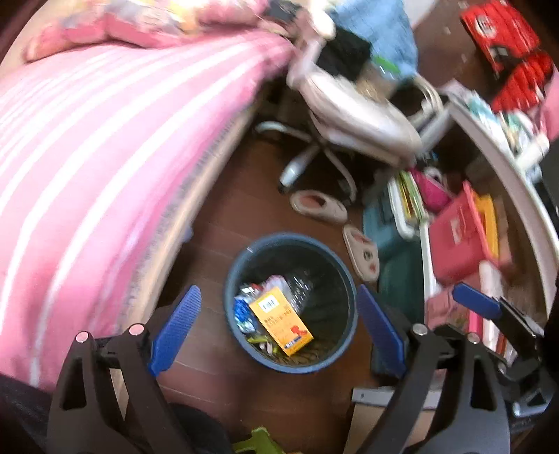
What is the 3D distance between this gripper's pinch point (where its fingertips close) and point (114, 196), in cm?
21.9

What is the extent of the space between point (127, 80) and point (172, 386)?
70.6cm

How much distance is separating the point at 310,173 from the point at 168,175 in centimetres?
81.8

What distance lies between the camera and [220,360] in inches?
19.94

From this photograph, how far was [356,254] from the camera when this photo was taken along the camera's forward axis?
0.823 meters

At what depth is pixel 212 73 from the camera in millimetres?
364

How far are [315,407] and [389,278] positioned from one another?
1.819ft

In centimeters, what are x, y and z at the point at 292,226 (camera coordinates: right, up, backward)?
(5.4, 0.5, -82.5)

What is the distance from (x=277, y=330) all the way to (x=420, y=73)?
1.285m

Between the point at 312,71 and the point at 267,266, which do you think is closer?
the point at 267,266

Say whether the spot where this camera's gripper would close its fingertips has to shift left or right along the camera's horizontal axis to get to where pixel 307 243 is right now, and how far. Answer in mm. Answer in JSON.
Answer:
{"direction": "right", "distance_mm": 61}

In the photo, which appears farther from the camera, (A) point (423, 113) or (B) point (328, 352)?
(A) point (423, 113)

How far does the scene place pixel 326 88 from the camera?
0.511 m

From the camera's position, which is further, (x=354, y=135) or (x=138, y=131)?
(x=354, y=135)

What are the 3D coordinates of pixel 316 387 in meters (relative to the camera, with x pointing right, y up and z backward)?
(0.121, -0.512, -0.540)

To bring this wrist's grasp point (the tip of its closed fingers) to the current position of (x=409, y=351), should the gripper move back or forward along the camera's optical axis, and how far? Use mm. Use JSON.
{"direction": "back", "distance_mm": 70}

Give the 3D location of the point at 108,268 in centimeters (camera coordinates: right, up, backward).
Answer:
(-19.3, -4.6, -18.6)

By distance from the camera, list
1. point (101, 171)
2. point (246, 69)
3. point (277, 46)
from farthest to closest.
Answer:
point (277, 46) → point (246, 69) → point (101, 171)

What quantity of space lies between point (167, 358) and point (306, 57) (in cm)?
71.0

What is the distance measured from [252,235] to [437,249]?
24.34 inches

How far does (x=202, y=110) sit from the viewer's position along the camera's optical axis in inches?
13.64

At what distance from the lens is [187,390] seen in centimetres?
42.2

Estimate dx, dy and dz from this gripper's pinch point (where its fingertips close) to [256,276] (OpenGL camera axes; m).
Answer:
(-0.049, -0.076, -0.350)

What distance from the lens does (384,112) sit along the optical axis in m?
0.618

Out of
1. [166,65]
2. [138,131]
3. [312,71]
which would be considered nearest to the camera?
[138,131]

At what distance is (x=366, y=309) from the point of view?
0.098 metres

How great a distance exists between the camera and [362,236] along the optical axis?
0.885m
